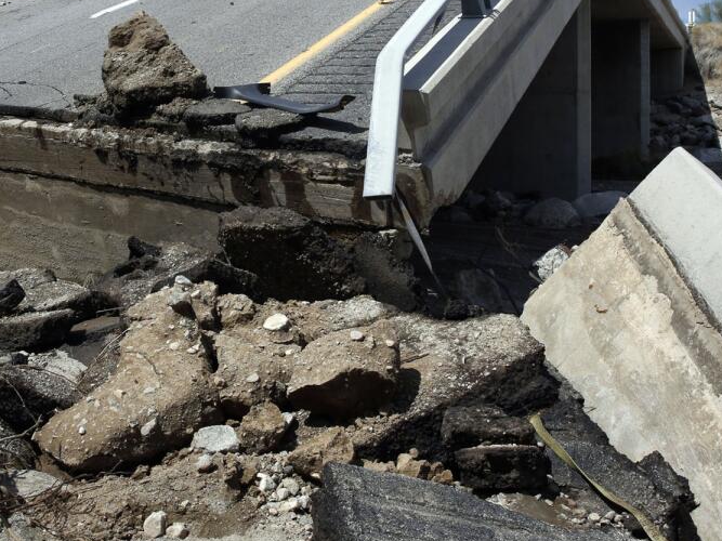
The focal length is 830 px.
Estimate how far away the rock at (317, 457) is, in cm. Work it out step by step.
Edge pixels: (292, 468), (351, 436)
True size ≈ 25.1 cm
Apparent size = sqrt((351 - 292)^2 + (468 - 436)^2) = 67 px
Distance from the camera = focal length * true size / apparent size = 830 * 25.1 / 67 = 310.9 cm
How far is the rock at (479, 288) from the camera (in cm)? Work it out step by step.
Edge pixels: (455, 273), (512, 310)
True size ≈ 46.8 cm
Apparent size = sqrt((512 - 455)^2 + (310 - 273)^2) = 68 px
Distance from the camera = focal length * true size / apparent size = 830 * 46.8 / 68 = 571.2 cm
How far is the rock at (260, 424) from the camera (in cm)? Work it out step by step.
Edge pixels: (264, 402), (264, 453)
True size ≈ 19.8 cm
Apparent size = 453 - 402 = 51 px
Distance from the camera = focal length * true size / apparent size = 830 * 19.8 / 51 = 322.2 cm
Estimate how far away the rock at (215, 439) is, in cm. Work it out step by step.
Edge pixels: (190, 444), (240, 441)
True size ≈ 19.3 cm
Apparent size = sqrt((240 - 190)^2 + (444 - 441)^2) = 50 px
Distance from the camera = focal length * true size / apparent size = 830 * 19.3 / 50 = 320.4 cm
